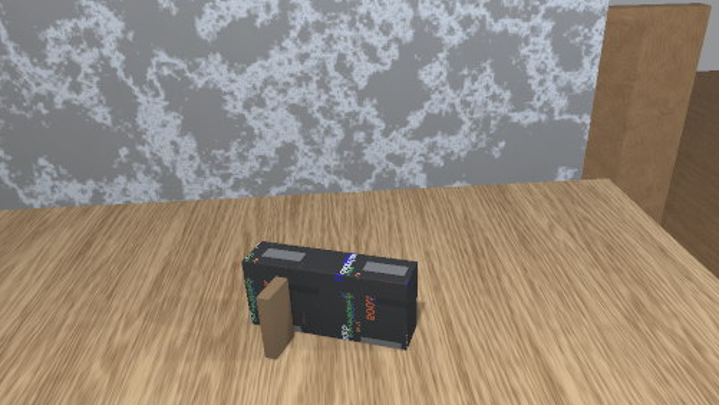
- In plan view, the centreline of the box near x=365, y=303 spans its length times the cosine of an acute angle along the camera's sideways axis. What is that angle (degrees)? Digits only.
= 19
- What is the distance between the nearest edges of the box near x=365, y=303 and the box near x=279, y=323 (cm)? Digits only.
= 0.8
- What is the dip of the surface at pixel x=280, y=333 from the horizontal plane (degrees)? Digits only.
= 89
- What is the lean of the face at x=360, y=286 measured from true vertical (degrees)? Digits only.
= 1
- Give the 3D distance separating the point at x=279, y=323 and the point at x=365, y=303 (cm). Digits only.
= 8.7
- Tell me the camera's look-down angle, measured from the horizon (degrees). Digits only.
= 25
